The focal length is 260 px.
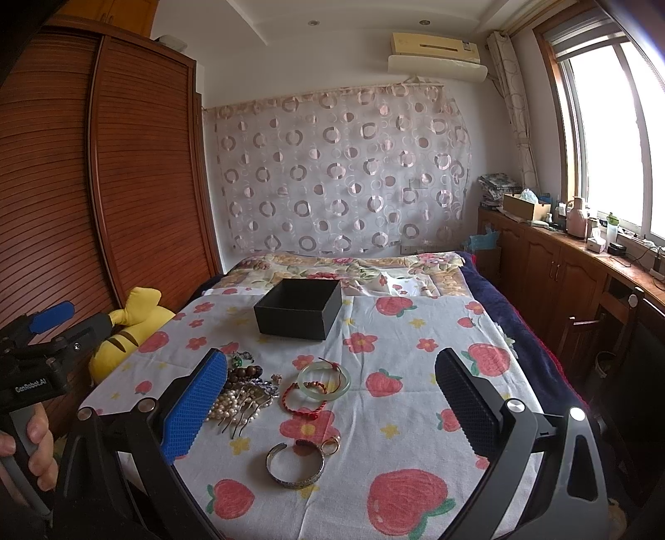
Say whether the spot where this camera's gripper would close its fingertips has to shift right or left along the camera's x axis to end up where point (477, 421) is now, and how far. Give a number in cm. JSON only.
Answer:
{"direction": "right", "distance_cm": 4.6}

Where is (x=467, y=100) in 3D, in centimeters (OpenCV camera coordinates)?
(121.7, -160.7, 161.7)

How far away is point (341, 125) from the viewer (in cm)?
186.7

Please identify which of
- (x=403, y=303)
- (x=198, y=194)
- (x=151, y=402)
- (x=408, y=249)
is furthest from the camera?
(x=408, y=249)

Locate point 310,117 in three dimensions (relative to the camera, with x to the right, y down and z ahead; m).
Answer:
(-0.176, -1.389, 1.859)

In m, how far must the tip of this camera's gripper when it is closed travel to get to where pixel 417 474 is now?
0.18

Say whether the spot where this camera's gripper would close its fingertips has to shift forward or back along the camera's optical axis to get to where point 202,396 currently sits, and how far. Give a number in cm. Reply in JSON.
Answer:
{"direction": "back", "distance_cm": 4.6}

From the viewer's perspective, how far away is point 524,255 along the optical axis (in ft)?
4.42

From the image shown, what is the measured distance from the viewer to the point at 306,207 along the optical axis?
7.161ft

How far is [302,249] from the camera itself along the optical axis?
92.08 inches

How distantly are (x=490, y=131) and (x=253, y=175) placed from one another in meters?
2.22

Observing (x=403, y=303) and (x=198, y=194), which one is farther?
(x=198, y=194)

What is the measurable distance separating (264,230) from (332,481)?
90.36 inches

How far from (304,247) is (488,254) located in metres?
1.59

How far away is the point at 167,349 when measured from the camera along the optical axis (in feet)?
1.33

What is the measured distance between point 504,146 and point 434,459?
2564 mm

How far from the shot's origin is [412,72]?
1558 millimetres

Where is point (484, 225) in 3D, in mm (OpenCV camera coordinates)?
(1327, -473, 1896)

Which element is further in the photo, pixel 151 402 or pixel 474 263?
pixel 474 263

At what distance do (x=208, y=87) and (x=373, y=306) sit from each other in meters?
2.66

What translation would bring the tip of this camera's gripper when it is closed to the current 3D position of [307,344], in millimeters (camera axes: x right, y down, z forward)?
(-40, 70, 283)

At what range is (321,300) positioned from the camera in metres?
0.52

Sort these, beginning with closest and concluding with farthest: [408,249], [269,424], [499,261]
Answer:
[269,424]
[499,261]
[408,249]

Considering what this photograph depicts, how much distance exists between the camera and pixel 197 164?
4.001ft

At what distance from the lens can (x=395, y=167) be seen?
1963 mm

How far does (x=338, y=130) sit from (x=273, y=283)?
1439 mm

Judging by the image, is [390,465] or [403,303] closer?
[390,465]
